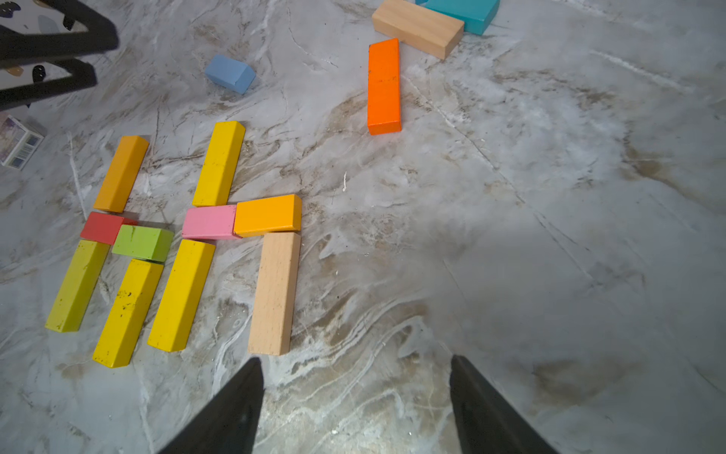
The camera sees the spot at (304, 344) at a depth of 20.1 cm.
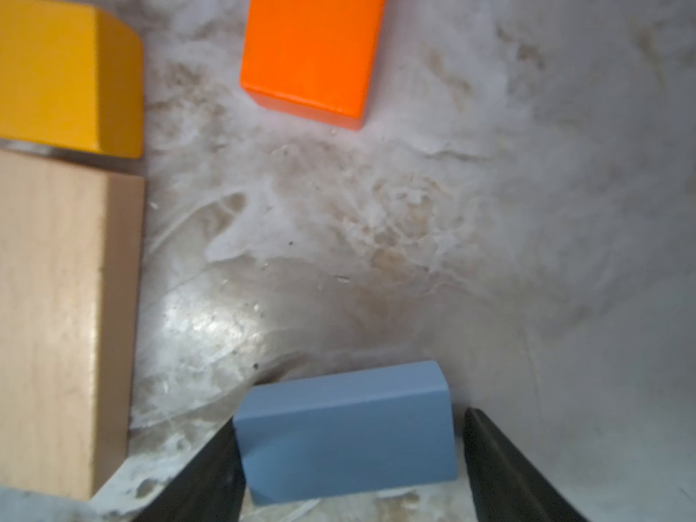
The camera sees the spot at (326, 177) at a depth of 8.4 cm.
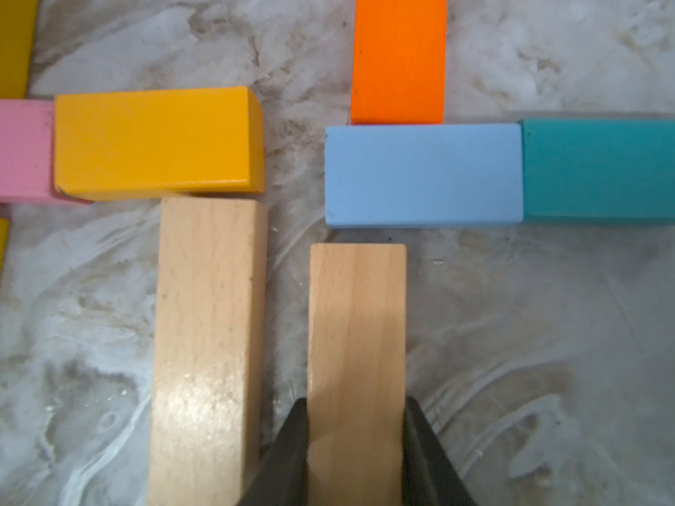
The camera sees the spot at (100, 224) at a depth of 10.7 cm.
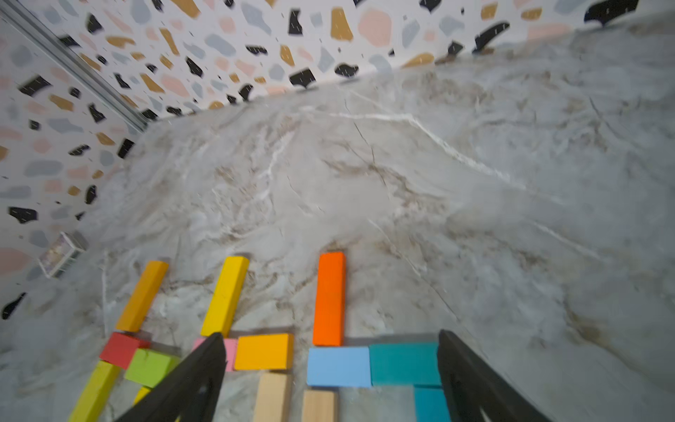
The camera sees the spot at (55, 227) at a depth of 53.8 cm.
